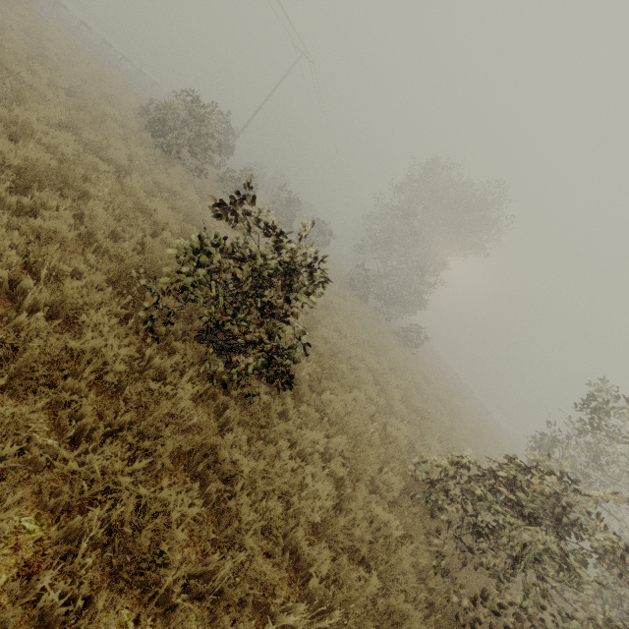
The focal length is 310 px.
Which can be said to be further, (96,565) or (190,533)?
(190,533)

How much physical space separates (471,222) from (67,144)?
26.4 m

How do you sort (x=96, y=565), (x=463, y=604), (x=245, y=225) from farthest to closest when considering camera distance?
1. (x=463, y=604)
2. (x=245, y=225)
3. (x=96, y=565)

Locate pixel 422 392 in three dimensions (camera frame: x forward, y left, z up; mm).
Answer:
(16094, -5507, -3998)

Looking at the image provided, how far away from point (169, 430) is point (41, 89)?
10.6 m

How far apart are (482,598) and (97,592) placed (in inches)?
205

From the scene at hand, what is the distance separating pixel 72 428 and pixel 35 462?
0.38 metres

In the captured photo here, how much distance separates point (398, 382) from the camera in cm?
1359

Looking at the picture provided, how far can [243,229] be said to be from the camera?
4508mm

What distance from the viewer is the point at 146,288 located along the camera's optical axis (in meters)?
5.20

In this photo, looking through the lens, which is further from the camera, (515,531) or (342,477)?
(342,477)

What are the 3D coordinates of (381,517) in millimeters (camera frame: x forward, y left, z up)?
(5070, -1085, -3272)

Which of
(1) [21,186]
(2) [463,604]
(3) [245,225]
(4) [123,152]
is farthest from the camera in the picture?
(4) [123,152]

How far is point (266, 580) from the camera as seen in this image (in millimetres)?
3232

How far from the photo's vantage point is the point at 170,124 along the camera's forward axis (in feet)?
44.0

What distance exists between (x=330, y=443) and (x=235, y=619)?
3.16 metres

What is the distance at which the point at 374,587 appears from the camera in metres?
4.38

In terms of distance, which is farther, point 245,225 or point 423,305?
point 423,305

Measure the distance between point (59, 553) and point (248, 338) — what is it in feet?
9.58

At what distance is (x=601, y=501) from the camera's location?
34.3ft

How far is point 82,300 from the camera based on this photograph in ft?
13.3

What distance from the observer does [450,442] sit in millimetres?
12727
